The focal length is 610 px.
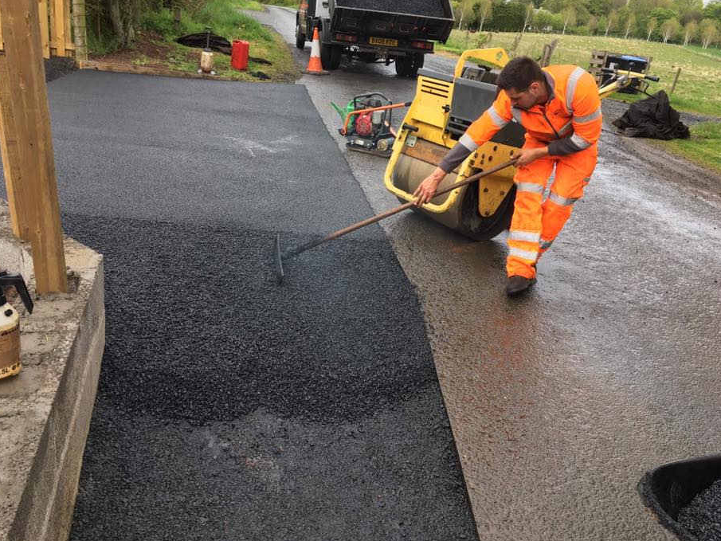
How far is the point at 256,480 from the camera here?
225cm

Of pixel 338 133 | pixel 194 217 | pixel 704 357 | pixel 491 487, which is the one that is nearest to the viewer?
pixel 491 487

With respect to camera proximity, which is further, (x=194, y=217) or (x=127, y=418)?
(x=194, y=217)

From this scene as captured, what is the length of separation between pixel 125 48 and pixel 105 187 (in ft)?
26.8

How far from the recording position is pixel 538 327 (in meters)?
3.71

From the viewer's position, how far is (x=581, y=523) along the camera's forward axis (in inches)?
88.7

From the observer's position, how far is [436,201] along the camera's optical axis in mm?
4767

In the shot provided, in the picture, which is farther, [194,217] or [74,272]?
[194,217]

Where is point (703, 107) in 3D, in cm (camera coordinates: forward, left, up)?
(1731, -976, 462)

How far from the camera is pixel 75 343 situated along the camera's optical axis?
82.5 inches

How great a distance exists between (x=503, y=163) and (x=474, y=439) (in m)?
2.12

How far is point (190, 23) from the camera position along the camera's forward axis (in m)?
16.3

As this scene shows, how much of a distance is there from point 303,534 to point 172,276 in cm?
195

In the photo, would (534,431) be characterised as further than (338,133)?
No

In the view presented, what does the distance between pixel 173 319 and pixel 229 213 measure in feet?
5.62

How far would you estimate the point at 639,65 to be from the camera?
1849cm

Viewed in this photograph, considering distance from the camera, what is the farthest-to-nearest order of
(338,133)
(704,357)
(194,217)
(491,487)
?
(338,133) → (194,217) → (704,357) → (491,487)

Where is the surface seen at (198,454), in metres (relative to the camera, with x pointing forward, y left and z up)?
(2.34, 0.62, -0.71)

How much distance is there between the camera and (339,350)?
3.11m

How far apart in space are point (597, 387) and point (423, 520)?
1.42 meters

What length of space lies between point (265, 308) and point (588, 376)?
1778 millimetres

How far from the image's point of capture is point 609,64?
18956 millimetres

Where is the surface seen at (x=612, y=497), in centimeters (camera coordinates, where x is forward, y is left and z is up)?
(240, -99, -90)
